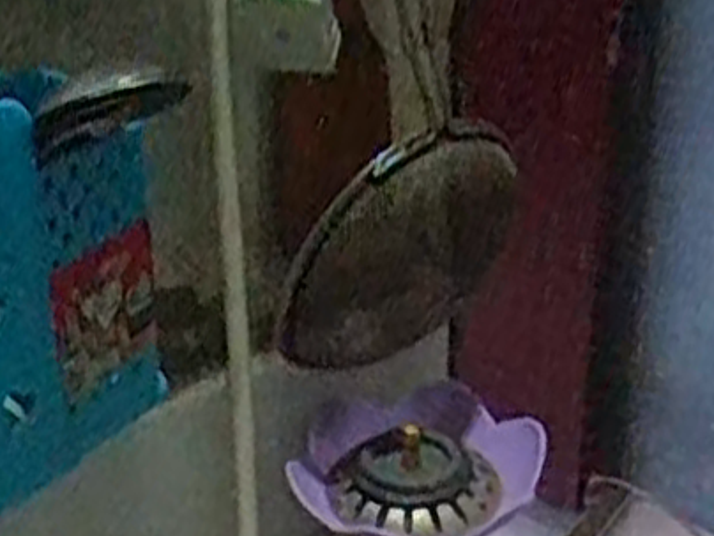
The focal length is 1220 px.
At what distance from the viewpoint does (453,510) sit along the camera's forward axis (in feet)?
1.709

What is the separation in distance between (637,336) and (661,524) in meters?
0.395

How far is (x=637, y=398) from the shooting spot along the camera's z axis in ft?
6.928

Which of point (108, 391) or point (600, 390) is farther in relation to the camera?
point (600, 390)

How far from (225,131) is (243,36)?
38mm

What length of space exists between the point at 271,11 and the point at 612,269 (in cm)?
143.0

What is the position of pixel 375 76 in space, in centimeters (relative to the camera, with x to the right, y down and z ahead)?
(0.8, -8.5, 54.2)

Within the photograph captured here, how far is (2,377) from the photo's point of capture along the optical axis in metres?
0.372

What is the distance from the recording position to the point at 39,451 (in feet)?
1.303

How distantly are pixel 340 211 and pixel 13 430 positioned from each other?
20.6 centimetres

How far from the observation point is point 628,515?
222.1 cm

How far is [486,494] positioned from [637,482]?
172.8cm

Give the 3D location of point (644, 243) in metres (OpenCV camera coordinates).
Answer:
(0.397, -0.034, 1.714)

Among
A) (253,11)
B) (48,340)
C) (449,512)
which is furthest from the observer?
(449,512)

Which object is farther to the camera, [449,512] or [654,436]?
[654,436]

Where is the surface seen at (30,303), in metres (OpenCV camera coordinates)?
(-0.099, 0.011, 0.365)

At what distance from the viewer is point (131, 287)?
400 millimetres

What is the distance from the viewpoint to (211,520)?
21.80 inches

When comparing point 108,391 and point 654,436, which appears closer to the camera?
point 108,391

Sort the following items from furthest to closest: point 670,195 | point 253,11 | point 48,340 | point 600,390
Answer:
1. point 600,390
2. point 670,195
3. point 253,11
4. point 48,340

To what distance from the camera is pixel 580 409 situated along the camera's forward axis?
7.091 feet

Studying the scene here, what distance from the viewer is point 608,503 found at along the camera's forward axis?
7.316 ft
